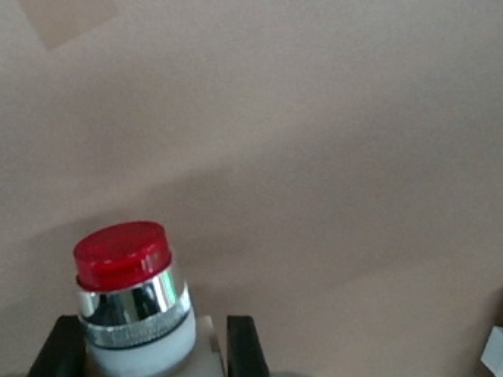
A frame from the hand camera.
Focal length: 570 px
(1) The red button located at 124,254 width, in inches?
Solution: 0.9 in
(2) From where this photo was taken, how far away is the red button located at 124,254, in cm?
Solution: 13.5 cm
